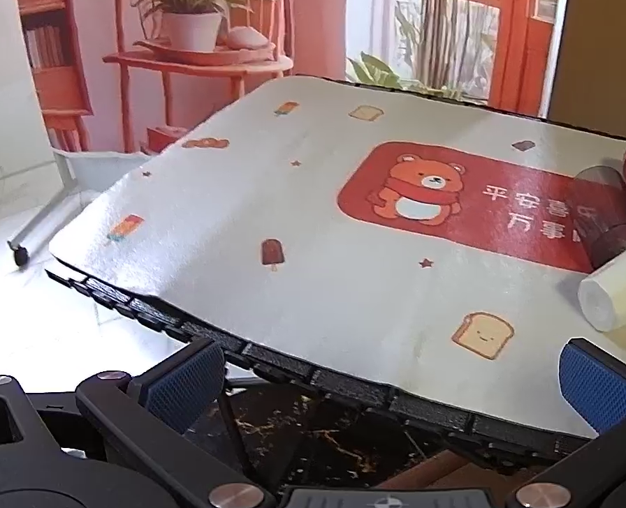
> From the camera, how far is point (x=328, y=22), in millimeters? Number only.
927
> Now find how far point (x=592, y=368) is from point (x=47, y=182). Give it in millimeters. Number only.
1788
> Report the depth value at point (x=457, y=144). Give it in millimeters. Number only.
643
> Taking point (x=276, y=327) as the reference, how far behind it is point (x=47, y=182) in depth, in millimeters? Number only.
1172
